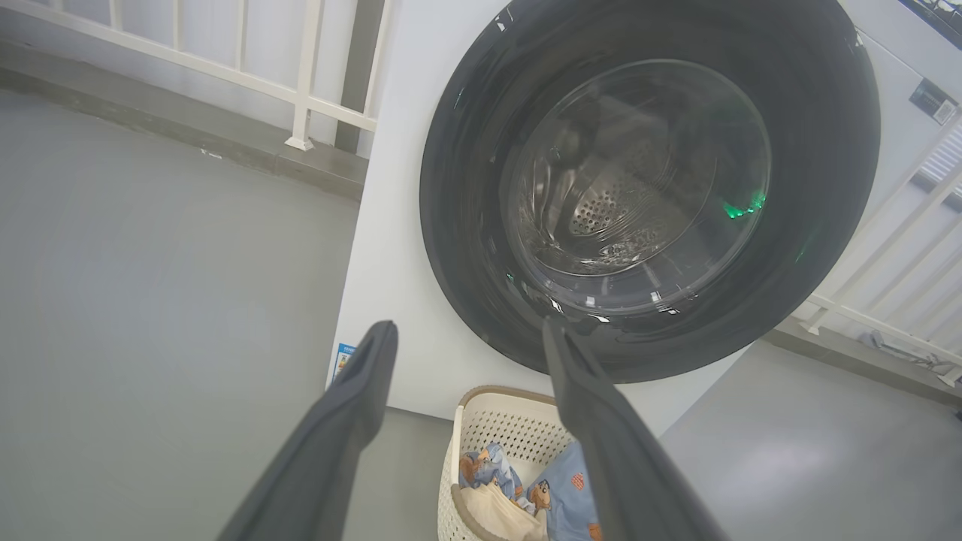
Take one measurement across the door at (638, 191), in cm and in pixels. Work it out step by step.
Real size ≈ 47.8 cm
Opposite edges: (419, 191), (869, 191)
Apparent size = 869 − 419 = 450 px
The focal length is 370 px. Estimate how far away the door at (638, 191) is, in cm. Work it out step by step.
Depth = focal length × real size ÷ apparent size = 370 × 47.8 ÷ 450 = 39.3 cm
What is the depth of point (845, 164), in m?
0.368
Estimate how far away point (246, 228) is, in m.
0.920
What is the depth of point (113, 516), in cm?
39.5
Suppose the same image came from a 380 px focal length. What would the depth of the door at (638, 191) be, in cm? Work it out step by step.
Depth = focal length × real size ÷ apparent size = 380 × 47.8 ÷ 450 = 40.4 cm
